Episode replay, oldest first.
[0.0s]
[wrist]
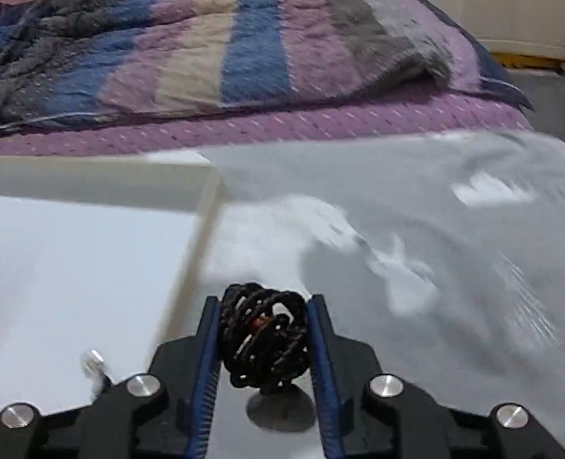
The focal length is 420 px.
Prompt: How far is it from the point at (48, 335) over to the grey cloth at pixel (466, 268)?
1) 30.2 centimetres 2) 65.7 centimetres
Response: 1

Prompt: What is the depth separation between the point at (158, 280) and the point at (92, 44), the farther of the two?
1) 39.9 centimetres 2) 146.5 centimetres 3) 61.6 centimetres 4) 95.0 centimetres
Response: 4

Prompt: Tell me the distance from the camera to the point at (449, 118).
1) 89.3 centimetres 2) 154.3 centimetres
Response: 1

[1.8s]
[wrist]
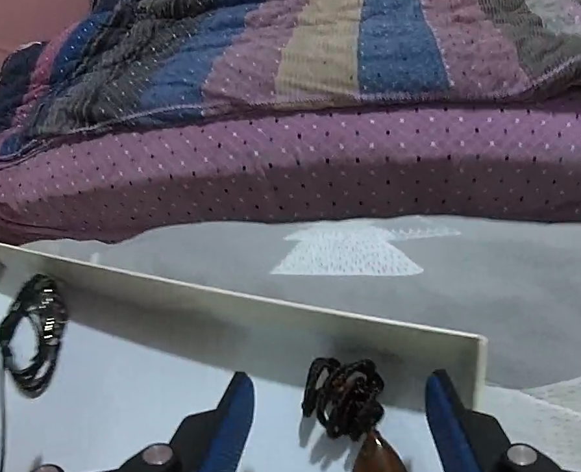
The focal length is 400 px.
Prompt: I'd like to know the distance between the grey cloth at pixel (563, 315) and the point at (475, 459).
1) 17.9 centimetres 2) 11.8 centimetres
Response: 2

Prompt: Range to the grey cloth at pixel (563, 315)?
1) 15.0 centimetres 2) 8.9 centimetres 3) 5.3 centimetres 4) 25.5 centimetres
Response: 1

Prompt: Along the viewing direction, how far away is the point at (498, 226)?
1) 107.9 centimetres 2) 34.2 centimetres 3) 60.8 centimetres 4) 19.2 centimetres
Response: 4

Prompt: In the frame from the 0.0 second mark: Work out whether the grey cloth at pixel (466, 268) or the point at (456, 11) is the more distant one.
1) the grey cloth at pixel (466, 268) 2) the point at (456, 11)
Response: 2

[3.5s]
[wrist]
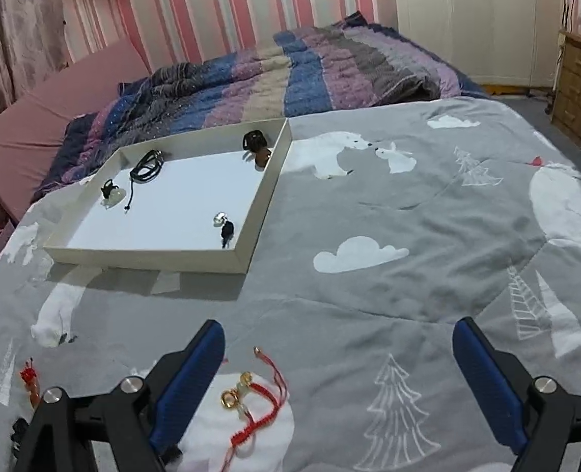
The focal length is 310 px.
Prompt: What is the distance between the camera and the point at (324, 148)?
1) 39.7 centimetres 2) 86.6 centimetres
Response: 1

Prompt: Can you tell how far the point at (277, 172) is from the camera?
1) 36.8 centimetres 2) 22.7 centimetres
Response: 1

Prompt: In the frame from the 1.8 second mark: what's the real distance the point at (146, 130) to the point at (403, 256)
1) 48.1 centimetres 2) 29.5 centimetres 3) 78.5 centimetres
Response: 3

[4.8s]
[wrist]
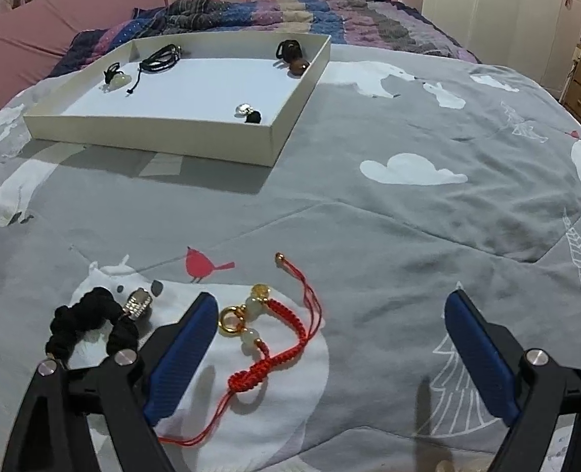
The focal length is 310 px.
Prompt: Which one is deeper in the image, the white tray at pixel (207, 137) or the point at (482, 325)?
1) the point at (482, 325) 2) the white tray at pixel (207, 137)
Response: 2

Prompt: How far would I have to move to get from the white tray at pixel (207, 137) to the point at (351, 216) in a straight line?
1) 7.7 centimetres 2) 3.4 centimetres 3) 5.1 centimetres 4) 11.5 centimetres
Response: 4

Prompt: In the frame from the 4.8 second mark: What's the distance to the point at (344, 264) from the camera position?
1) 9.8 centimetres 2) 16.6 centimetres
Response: 2

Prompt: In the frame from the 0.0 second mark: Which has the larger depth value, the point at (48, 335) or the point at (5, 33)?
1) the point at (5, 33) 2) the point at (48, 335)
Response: 1

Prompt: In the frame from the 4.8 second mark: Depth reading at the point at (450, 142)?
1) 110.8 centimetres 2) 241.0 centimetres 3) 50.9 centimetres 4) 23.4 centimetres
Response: 4

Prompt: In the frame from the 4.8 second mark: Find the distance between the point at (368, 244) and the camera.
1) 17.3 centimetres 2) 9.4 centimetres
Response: 1

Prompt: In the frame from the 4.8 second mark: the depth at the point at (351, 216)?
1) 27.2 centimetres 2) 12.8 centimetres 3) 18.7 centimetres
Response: 3

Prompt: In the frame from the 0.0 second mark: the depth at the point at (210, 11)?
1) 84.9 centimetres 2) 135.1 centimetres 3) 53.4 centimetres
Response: 2

